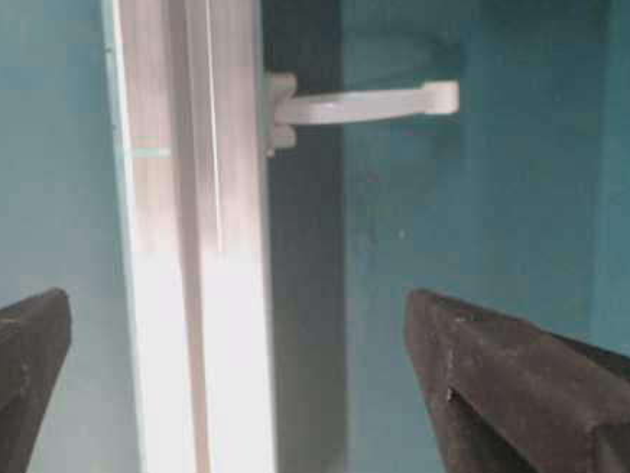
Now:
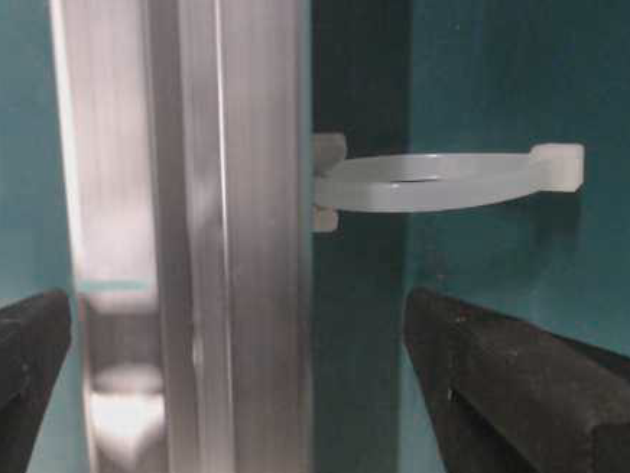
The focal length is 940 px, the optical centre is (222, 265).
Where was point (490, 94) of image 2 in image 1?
[396, 49]
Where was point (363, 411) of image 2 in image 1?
[317, 283]
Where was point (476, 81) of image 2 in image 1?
[385, 41]
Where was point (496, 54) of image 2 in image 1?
[398, 21]
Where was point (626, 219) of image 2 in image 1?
[496, 136]
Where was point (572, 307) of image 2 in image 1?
[463, 202]
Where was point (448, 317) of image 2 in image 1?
on the gripper
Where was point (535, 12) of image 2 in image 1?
out of view
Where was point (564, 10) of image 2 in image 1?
out of view
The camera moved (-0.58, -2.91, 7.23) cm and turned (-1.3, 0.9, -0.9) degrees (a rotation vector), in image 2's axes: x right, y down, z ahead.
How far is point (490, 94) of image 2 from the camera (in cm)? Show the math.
Same point in image 1: (396, 49)
Lens distortion: small
Corrected for the turn = (396, 49) rotated by (1.3, -0.9, 0.9) degrees = (385, 30)
Shift in x = 385 - 490 = -105 px
Pixels from centre = 385 - 222 = 163 px
Depth = (focal length * move right - pixels from centre * move ahead) / shift = (940 * (-0.58) - 163 * 7.23) / (-105) = (-545.2 - 1178.49) / (-105) = -1723.69 / (-105) = 16.4 cm
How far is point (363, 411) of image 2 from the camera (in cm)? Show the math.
Same point in image 1: (317, 283)
Lens distortion: small
Corrected for the turn = (317, 283) rotated by (1.3, -0.9, 0.9) degrees = (302, 263)
Shift in y = 263 - 411 = -148 px
Pixels from centre = 263 - 265 = -2 px
Depth = (focal length * move down - pixels from centre * move ahead) / shift = (940 * (-2.91) - (-2) * 7.23) / (-148) = (-2735.4 - (-14.46)) / (-148) = -2720.94 / (-148) = 18.4 cm
